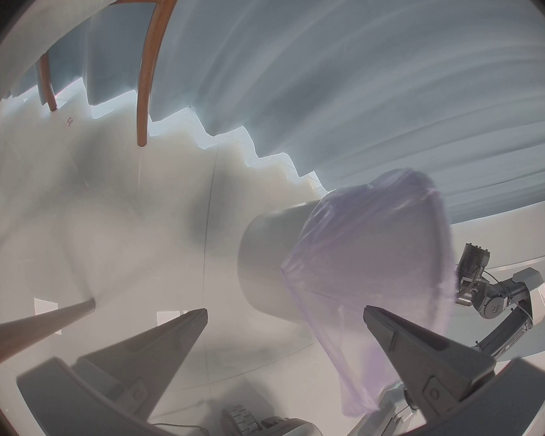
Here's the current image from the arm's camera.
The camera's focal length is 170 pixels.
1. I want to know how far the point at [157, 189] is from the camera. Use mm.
I'd say 383 millimeters.
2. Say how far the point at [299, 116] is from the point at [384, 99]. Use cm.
Close to 25.9 centimeters.
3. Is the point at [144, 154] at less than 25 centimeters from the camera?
No.
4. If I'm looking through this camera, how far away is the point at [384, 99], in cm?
The point at [384, 99] sits about 36.4 centimeters away.
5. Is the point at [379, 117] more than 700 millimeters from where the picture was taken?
No.
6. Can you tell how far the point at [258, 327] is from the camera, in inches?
About 18.5 inches from the camera.
